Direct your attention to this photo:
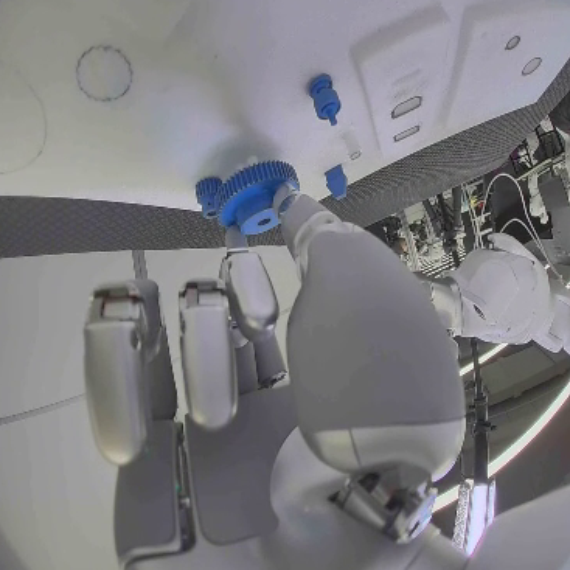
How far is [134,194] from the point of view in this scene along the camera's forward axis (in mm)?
128

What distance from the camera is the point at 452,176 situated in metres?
0.338

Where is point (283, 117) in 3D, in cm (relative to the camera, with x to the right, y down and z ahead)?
(-0.1, -8.2, 11.2)

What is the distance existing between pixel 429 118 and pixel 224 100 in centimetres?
16.2

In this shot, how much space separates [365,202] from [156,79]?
0.369 m

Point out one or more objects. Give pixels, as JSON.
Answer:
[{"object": "gear", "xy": [249, 193]}]

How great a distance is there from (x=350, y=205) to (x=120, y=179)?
33.9 centimetres

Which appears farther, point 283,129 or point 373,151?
point 373,151

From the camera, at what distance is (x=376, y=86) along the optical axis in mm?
91

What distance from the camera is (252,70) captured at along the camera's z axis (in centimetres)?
7.6

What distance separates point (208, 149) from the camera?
11.8cm

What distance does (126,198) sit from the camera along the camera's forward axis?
127 mm

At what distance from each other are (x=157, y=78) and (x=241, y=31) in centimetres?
3.9

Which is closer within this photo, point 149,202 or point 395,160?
point 149,202

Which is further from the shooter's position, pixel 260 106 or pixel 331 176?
pixel 331 176

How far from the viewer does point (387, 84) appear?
9.0 centimetres

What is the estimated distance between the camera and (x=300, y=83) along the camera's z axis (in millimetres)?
89

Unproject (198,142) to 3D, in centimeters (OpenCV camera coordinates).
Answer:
(-5.3, -6.8, 10.8)
